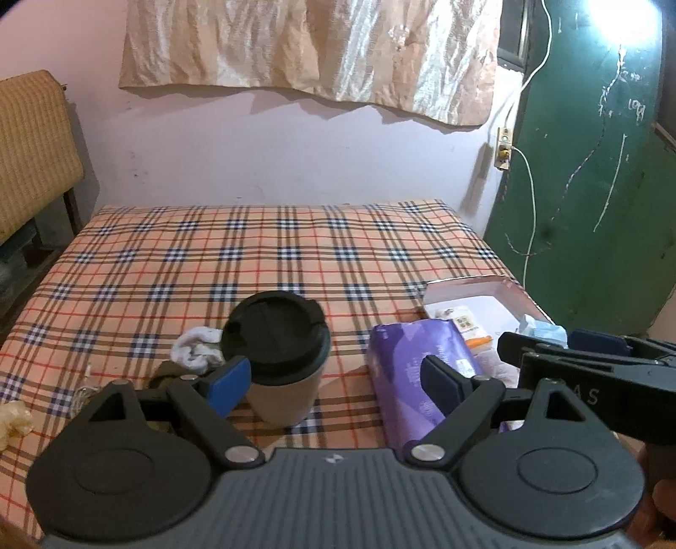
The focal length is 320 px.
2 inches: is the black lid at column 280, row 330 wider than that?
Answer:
yep
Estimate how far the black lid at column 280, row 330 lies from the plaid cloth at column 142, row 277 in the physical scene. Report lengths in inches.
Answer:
13.3 inches
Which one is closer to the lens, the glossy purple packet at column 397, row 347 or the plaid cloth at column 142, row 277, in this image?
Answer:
the glossy purple packet
